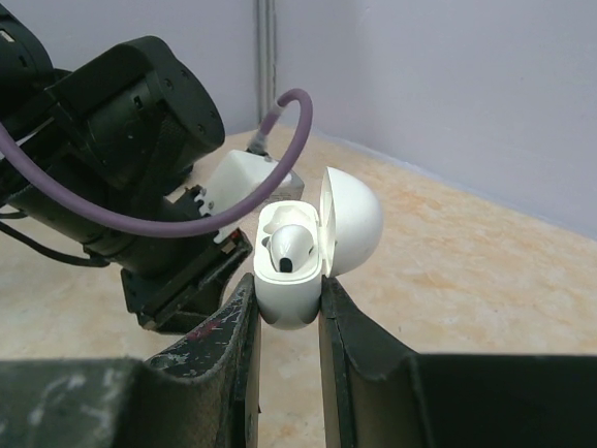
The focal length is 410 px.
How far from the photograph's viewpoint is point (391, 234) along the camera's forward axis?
1.773ft

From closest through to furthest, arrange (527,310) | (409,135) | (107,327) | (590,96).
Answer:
(107,327) < (527,310) < (590,96) < (409,135)

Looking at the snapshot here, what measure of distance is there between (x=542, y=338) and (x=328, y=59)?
2.089ft

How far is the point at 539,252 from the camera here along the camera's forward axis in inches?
20.13

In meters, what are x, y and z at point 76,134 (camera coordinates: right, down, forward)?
(-0.113, -0.046, 0.208)

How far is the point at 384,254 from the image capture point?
1.645 ft

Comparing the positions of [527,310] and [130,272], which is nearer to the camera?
[130,272]

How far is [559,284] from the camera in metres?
0.46

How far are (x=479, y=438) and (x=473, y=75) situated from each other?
26.33 inches

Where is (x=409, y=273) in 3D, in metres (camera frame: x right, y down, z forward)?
(0.130, 0.057, 0.469)

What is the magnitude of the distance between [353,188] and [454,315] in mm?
335

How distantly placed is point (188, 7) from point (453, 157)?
1.855 feet

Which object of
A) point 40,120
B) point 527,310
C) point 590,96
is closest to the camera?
point 40,120

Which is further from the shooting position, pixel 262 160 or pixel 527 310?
pixel 527 310

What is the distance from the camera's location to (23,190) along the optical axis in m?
0.22

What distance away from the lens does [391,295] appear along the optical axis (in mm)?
433

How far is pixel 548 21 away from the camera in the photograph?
0.51 meters

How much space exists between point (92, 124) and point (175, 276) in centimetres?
11.4

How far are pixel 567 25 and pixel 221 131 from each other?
19.53 inches

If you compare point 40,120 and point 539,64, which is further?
point 539,64

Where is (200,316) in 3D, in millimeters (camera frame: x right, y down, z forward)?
(-81, 77, 337)

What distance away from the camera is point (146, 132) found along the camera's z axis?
0.680 feet

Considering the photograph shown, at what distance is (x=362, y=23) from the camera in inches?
28.37
